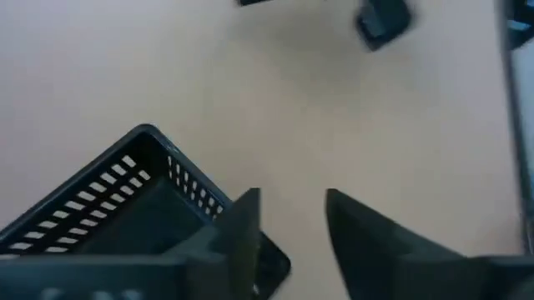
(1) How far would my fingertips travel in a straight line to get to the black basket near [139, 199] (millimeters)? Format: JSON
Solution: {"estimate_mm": 129}
